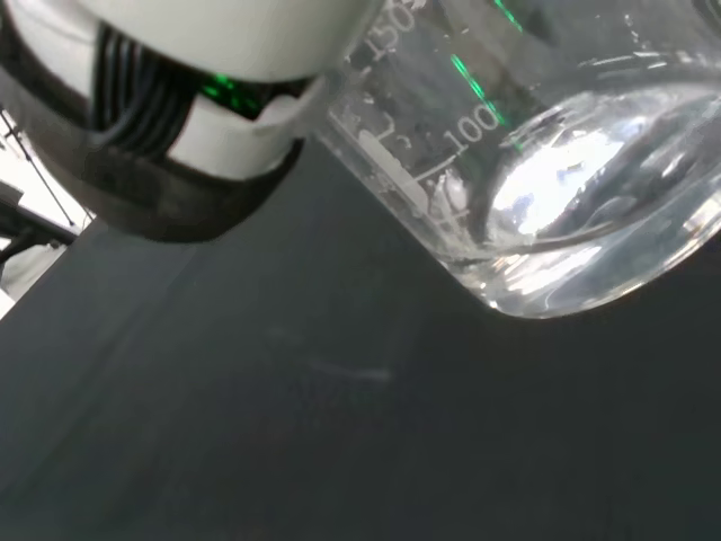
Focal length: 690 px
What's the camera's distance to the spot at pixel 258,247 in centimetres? 52
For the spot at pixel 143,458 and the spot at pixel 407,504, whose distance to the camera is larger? spot at pixel 143,458
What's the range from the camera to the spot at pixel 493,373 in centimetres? 30
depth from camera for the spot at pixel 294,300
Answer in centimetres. 43
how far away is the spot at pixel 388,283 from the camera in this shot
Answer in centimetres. 40
